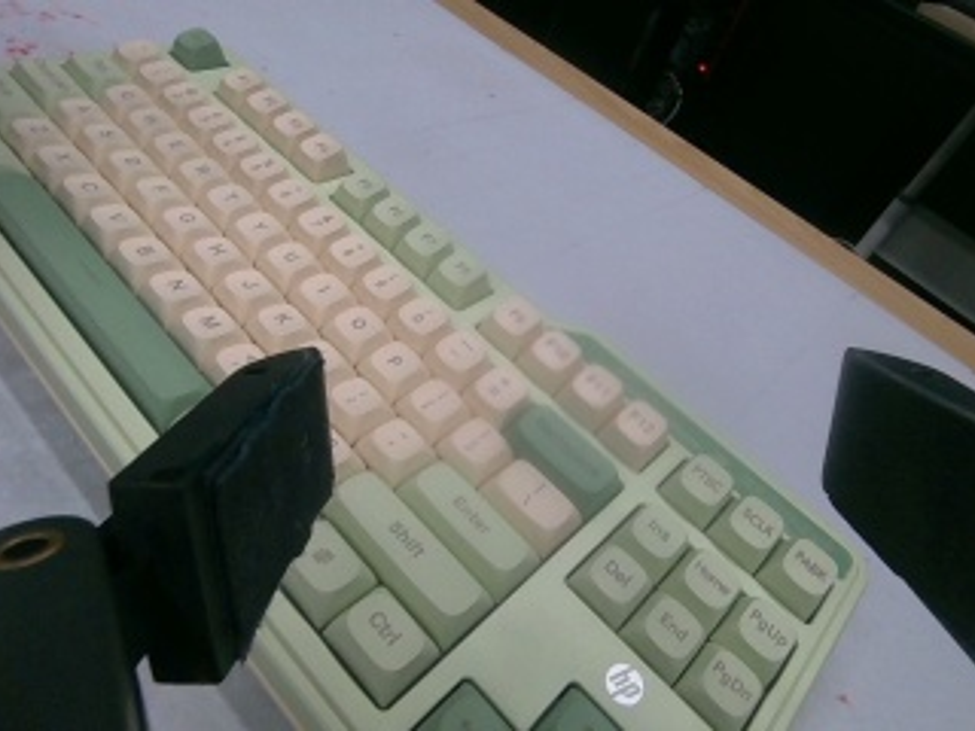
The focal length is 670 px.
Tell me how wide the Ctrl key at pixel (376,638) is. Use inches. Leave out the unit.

0.7

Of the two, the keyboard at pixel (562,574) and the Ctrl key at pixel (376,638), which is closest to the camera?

Ctrl key

